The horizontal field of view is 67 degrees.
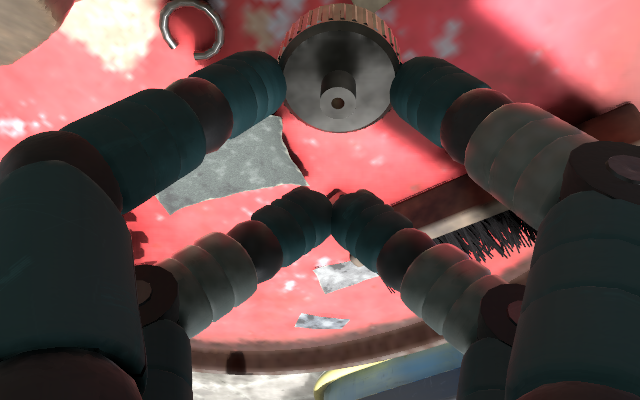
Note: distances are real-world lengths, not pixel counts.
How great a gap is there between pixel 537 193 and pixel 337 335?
0.309 meters

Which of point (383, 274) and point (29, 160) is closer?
point (29, 160)

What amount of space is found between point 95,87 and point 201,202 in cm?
8.3

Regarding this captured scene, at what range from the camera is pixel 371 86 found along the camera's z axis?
11.2cm

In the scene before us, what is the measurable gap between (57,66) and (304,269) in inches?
7.05

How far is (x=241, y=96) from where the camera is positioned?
0.331 feet

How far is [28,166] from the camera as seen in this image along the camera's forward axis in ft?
0.228

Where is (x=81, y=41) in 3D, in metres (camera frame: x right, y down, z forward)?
(-0.105, -0.070, 0.213)

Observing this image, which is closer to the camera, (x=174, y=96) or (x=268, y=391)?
(x=174, y=96)

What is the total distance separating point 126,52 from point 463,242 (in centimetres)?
18.7

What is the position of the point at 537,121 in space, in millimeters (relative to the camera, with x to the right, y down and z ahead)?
(38, -14, 84)

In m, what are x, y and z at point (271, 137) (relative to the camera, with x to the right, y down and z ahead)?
(-0.024, -0.030, 0.236)

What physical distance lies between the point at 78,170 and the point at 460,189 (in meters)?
0.201

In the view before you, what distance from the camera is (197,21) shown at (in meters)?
0.203

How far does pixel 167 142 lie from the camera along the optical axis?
86 millimetres

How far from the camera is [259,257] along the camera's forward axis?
115 mm

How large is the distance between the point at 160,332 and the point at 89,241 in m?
0.039

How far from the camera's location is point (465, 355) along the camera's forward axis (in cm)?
9.8

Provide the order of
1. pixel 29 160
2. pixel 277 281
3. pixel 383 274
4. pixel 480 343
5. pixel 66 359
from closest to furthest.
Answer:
pixel 66 359 → pixel 29 160 → pixel 480 343 → pixel 383 274 → pixel 277 281

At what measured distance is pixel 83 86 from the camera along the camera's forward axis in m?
0.229

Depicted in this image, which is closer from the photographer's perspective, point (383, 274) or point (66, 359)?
point (66, 359)

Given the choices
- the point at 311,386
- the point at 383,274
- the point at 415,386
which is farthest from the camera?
the point at 311,386

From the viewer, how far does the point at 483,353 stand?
0.304 feet
